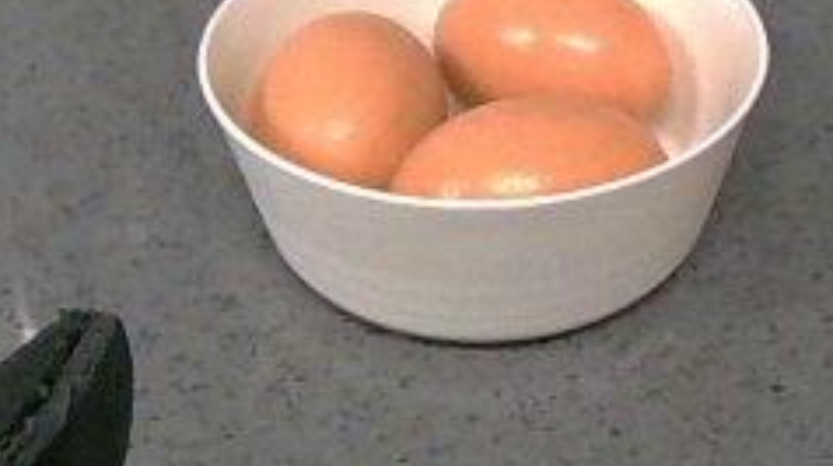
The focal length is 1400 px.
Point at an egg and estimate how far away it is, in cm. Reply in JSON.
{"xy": [530, 29], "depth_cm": 31.7}
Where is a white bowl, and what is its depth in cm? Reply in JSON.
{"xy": [411, 264], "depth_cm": 26.1}
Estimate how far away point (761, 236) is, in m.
0.315
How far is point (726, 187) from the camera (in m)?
0.330
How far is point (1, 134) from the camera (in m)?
0.346
